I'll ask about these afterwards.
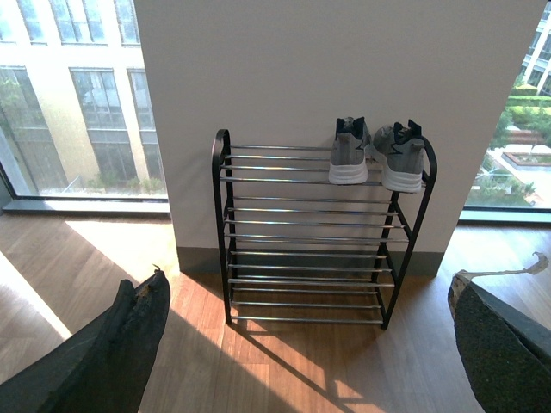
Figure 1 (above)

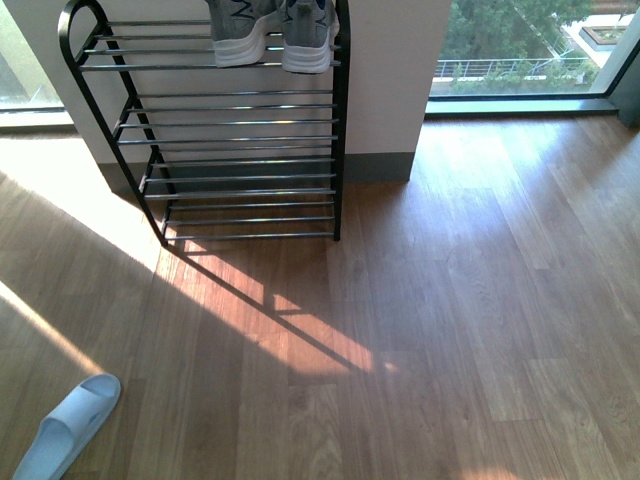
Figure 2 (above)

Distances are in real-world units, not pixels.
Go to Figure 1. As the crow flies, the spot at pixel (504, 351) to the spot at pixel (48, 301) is 123.3 cm.
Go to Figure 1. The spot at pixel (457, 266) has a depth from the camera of 118.4 cm.
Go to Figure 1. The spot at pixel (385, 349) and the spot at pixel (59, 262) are 108.3 cm apart.
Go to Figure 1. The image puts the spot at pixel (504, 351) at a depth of 7.7 cm.
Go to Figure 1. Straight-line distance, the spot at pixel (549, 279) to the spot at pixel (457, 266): 28.9 cm.
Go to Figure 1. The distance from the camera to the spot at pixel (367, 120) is 83.1 cm.
